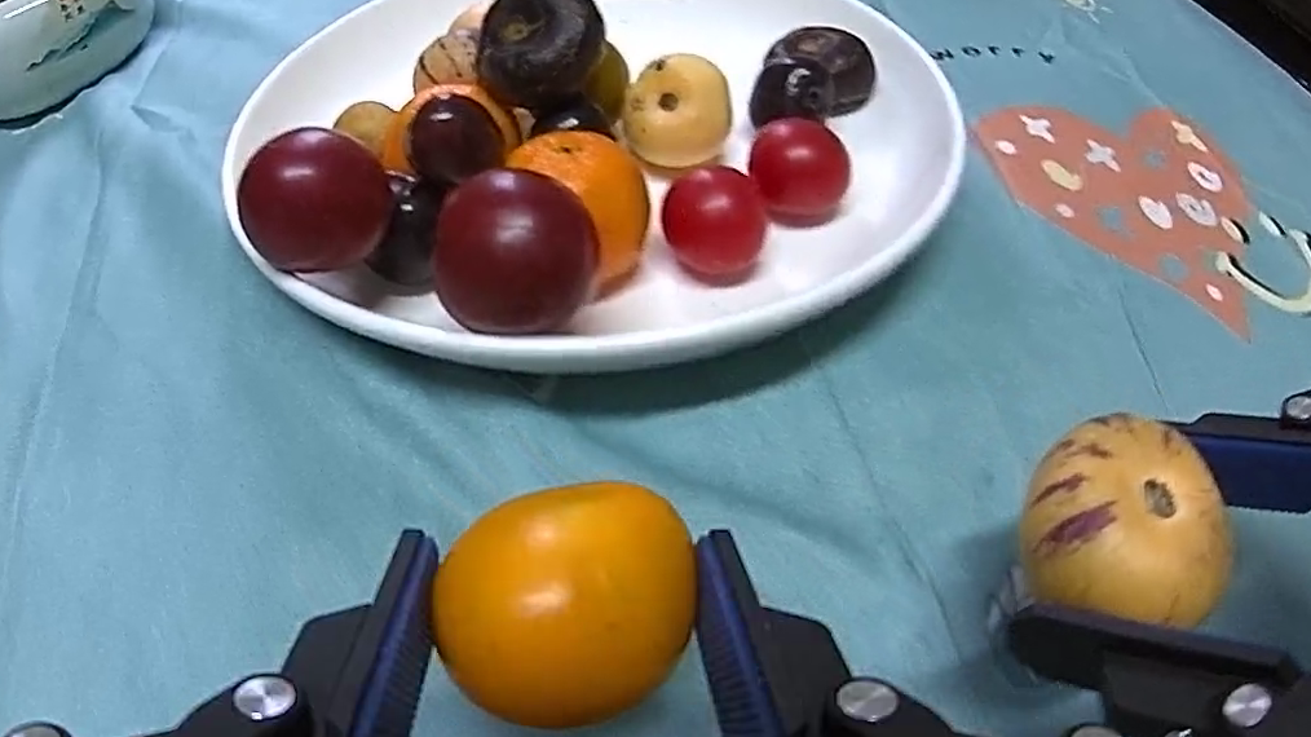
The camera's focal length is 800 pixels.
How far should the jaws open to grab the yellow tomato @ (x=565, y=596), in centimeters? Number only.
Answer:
3.7
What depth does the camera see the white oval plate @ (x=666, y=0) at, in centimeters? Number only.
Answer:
33.6
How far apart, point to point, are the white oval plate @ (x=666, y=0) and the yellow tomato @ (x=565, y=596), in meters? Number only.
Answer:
0.307
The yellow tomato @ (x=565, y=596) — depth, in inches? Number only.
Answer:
3.9
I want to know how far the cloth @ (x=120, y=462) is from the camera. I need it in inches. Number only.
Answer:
7.9
